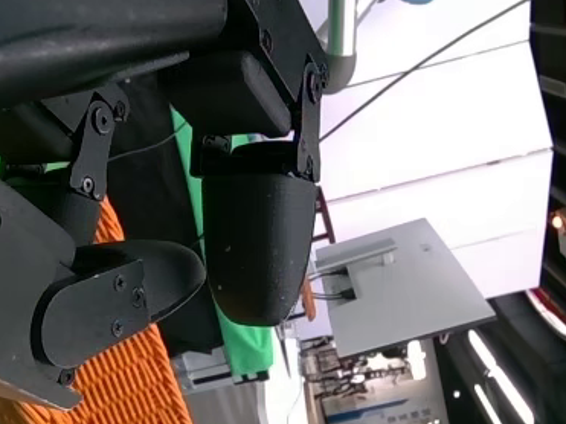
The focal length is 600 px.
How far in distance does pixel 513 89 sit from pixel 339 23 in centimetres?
86.9

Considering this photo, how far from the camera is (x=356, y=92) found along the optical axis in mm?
2023

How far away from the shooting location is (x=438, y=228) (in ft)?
7.22

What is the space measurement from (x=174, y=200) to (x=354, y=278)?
2.440 feet

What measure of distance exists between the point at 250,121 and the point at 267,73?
0.44 inches

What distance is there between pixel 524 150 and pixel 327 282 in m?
0.92

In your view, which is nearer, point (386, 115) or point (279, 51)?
point (279, 51)

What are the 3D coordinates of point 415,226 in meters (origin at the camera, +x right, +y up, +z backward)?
(0.372, -0.040, -1.708)

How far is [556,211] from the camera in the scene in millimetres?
3980

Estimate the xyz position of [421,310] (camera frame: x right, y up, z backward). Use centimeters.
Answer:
(31.4, -22.3, -138.5)

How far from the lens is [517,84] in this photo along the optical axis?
6.658ft

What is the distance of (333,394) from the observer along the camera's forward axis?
4.75m

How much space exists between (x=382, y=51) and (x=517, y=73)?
46.9 centimetres

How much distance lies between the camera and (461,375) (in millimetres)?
4899

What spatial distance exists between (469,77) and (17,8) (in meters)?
2.11

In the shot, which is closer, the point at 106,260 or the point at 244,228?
the point at 106,260

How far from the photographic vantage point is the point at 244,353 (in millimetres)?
1012

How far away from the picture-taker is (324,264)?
1.61m

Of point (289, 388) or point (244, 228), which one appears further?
point (289, 388)

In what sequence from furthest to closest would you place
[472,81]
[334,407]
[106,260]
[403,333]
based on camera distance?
[334,407]
[472,81]
[403,333]
[106,260]

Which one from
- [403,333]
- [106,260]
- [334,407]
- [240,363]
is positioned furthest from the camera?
[334,407]

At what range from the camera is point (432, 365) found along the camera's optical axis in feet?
15.96

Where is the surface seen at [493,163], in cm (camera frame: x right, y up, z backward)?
(70.8, 16.4, -205.2)
